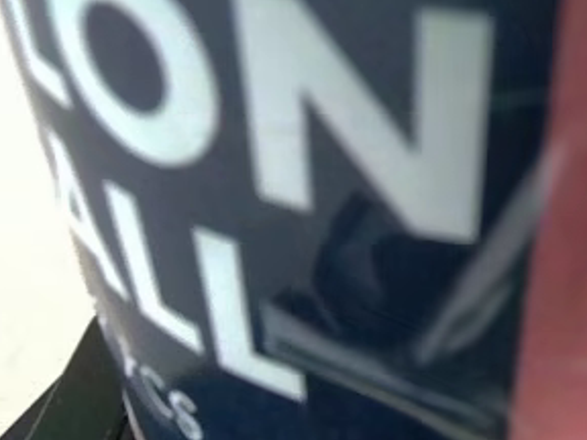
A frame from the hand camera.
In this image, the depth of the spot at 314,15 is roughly 3.8 cm.
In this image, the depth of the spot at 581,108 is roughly 3.7 cm.
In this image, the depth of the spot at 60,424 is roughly 7.0 cm.
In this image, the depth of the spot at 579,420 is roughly 4.7 cm.
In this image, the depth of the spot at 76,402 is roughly 7.2 cm.
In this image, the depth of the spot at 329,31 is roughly 3.9 cm.
